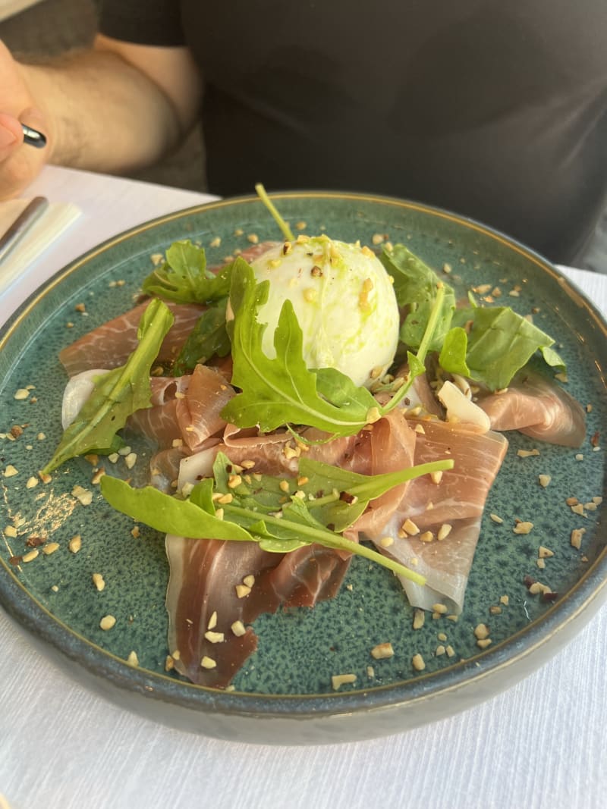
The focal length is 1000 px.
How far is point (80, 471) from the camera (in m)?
0.399
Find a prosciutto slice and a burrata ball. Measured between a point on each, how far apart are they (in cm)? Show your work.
Prosciutto slice: pixel (440, 511), depth: about 38.1 cm
Burrata ball: pixel (331, 305), depth: about 41.4 cm
Gap in the image plane: about 9.1 cm
Depth gap = 41.4 - 38.1 = 3.3 cm
Distance = sqrt(gap in the image plane^2 + depth gap^2) = sqrt(9.1^2 + 3.3^2) = 9.7 cm
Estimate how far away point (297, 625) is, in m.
0.353
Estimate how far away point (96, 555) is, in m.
0.371
